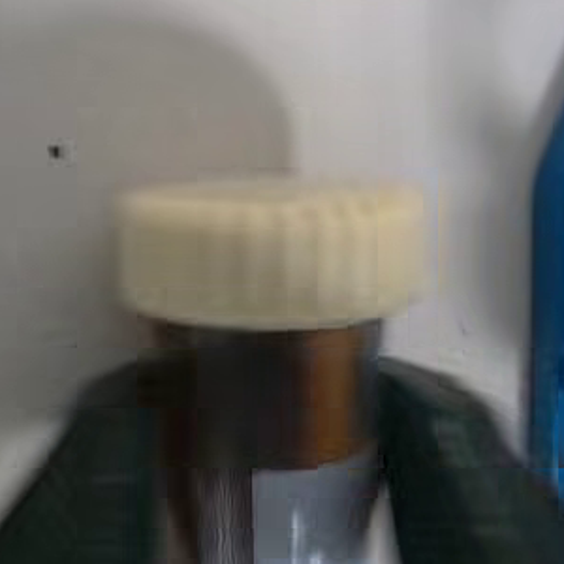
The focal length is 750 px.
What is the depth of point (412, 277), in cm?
8.7
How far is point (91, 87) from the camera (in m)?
0.09
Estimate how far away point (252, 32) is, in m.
0.10
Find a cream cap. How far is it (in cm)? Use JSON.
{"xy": [249, 252], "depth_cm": 7.5}
